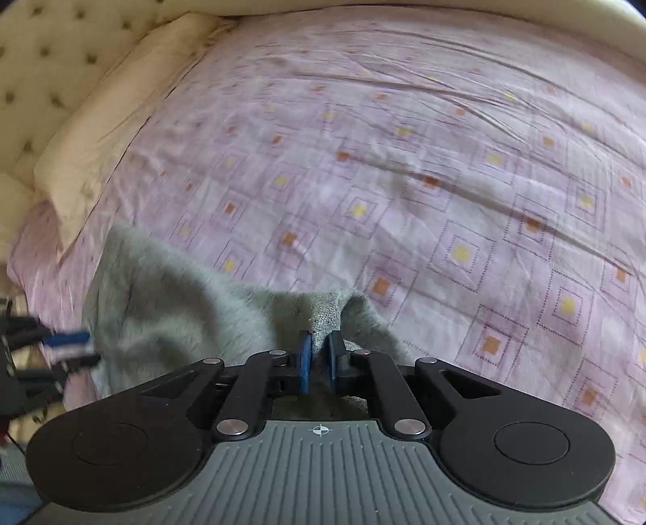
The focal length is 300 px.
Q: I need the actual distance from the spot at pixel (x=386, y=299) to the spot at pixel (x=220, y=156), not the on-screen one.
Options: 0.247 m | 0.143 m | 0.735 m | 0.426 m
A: 0.247 m
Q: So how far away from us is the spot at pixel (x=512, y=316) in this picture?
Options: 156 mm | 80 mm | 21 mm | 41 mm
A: 156 mm
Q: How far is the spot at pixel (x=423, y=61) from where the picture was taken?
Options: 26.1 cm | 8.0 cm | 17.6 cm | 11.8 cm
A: 26.1 cm
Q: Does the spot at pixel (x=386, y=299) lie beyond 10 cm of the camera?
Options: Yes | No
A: Yes
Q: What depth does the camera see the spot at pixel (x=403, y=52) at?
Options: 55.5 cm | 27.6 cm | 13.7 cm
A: 27.6 cm
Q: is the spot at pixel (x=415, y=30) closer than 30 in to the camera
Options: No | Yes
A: Yes
